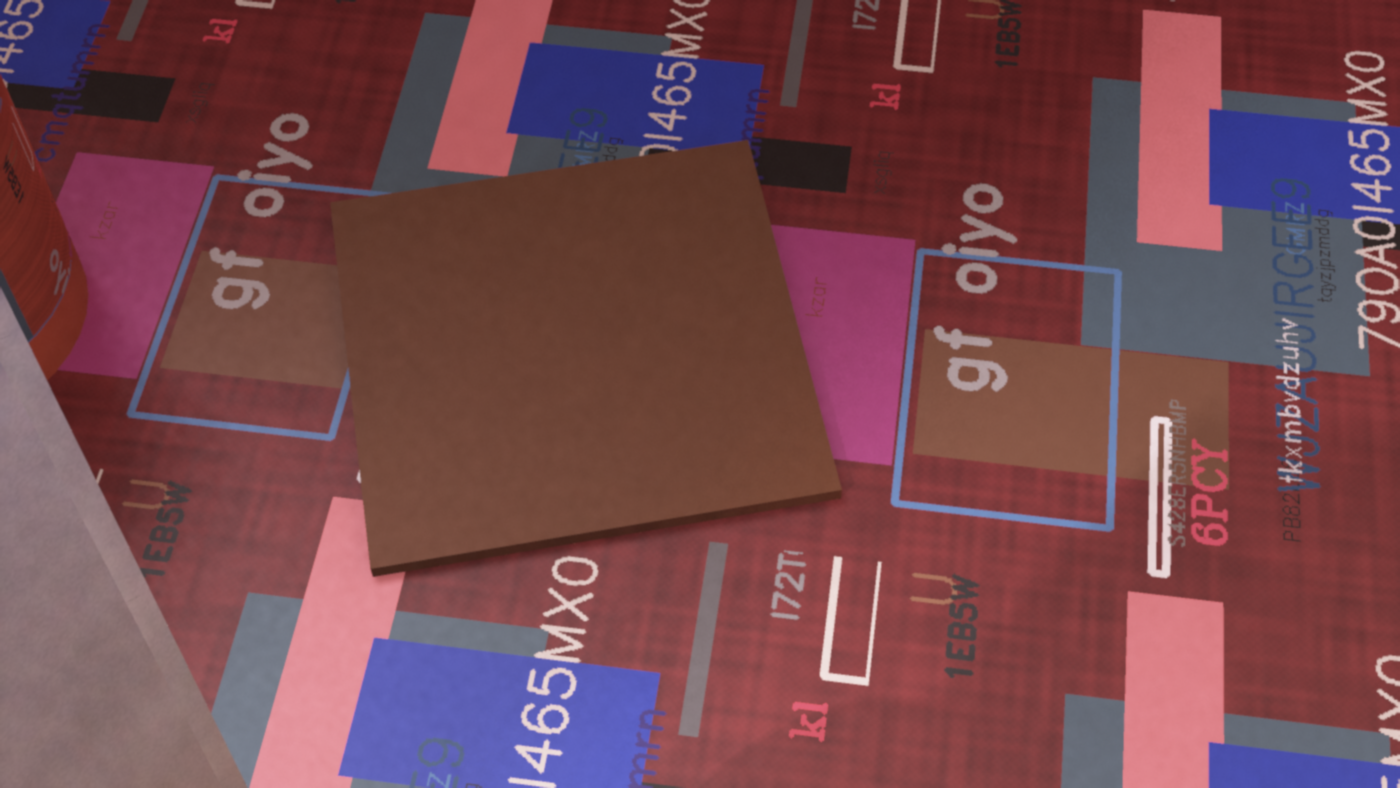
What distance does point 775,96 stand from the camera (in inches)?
19.89

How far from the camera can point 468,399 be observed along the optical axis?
0.45m

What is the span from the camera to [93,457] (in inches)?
17.58

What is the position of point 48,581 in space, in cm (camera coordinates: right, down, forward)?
(-9.3, 2.7, 28.6)

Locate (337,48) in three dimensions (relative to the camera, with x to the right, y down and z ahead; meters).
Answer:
(-0.094, -0.089, 0.516)

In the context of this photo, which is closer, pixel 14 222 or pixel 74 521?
pixel 74 521

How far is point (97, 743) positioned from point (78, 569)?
4.2 cm

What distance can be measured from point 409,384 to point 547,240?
5.1 centimetres

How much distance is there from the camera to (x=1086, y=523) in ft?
1.43

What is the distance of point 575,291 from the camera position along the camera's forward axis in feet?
1.53

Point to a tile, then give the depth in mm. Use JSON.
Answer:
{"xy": [573, 358], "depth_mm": 456}

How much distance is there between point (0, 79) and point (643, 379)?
0.15 meters

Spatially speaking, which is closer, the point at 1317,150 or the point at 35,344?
the point at 35,344

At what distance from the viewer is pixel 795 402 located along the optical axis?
17.65 inches

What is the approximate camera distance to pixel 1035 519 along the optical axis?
1.427ft

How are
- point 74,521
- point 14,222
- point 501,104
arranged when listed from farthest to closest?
point 501,104
point 14,222
point 74,521

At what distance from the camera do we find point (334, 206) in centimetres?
48.2

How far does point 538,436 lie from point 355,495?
4.2 cm
